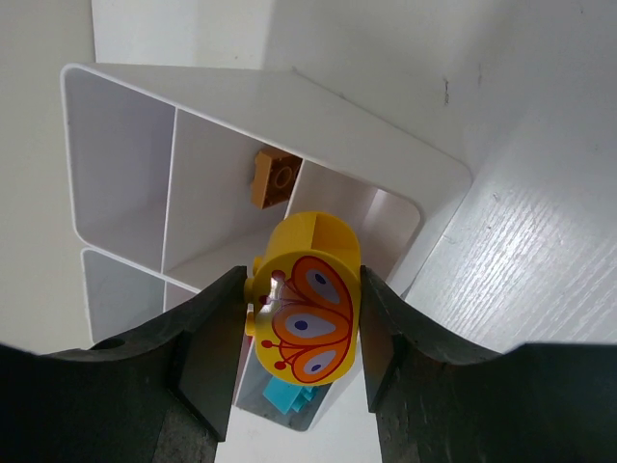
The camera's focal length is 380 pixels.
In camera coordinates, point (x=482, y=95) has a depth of 18.4 centimetres.
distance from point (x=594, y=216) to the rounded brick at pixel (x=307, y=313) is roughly 14.0 centimetres
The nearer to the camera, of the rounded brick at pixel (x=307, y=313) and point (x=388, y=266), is the rounded brick at pixel (x=307, y=313).
